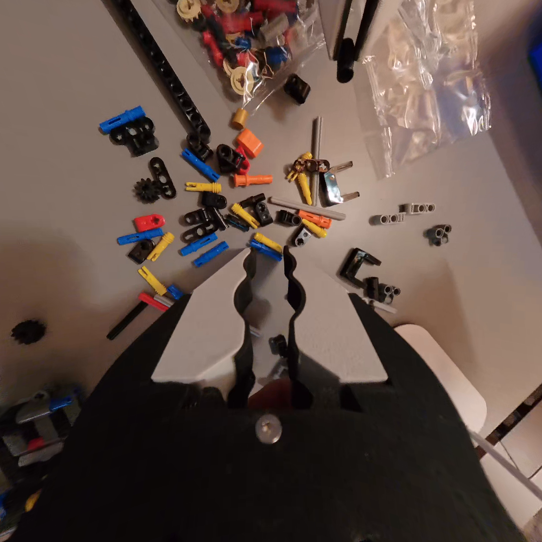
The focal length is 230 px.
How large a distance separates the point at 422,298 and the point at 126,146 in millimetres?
240

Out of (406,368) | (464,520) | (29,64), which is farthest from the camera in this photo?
(29,64)

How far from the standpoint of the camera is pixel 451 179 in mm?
179

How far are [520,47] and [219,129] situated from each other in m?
0.237

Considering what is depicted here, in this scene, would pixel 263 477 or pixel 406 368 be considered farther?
pixel 406 368

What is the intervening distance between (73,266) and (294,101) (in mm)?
169

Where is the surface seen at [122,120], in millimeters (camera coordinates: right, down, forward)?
(-80, -81, 123)

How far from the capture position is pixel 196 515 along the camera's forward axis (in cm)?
3.8

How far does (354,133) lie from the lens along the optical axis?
156 millimetres

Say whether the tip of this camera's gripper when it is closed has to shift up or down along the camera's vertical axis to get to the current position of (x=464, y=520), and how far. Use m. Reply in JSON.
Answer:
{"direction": "down", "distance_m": 0.057}

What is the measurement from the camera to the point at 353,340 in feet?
0.245

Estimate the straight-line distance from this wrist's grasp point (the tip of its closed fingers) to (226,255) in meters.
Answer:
0.030

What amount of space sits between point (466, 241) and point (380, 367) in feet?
0.627

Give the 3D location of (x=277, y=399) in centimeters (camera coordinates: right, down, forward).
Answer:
(0.5, 9.0, 15.9)

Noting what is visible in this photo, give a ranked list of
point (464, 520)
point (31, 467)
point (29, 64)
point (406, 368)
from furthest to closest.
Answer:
point (31, 467) → point (29, 64) → point (406, 368) → point (464, 520)

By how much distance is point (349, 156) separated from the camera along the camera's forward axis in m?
0.159

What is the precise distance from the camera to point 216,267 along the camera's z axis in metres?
0.152

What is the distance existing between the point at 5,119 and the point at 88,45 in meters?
0.057

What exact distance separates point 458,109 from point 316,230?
0.463 feet

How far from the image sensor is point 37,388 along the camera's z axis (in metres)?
0.141

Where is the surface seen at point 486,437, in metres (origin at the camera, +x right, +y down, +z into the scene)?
(0.231, 0.178, 0.244)

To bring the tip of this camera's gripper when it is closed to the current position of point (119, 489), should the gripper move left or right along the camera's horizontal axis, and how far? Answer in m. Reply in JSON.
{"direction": "left", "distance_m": 0.028}

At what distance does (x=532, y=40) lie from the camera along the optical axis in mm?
172

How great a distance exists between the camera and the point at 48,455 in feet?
0.458

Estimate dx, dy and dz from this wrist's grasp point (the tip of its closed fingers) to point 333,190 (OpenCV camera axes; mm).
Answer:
(42, -39, 0)

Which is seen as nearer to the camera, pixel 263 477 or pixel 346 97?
pixel 263 477

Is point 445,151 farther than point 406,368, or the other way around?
point 445,151
